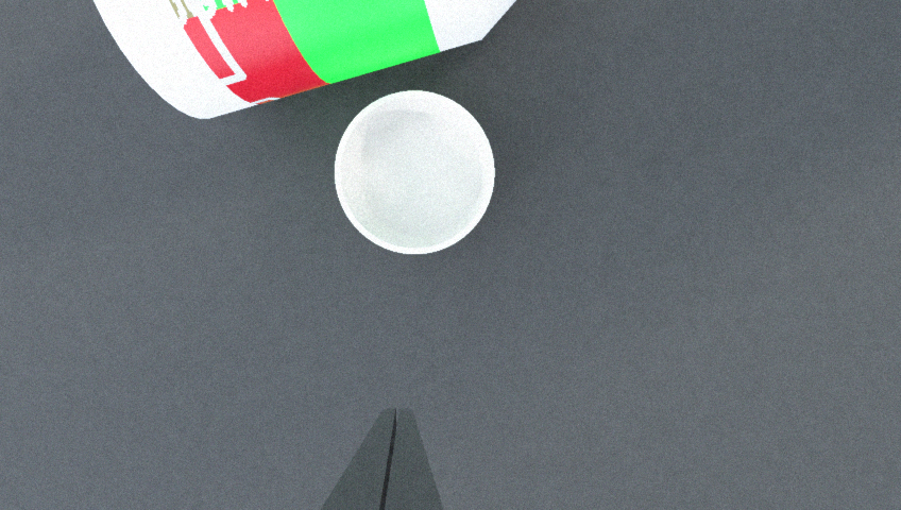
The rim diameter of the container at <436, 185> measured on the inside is 0.04 meters.
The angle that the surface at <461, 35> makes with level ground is 86 degrees.
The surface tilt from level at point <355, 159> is 79 degrees.
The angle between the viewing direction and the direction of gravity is 8 degrees.
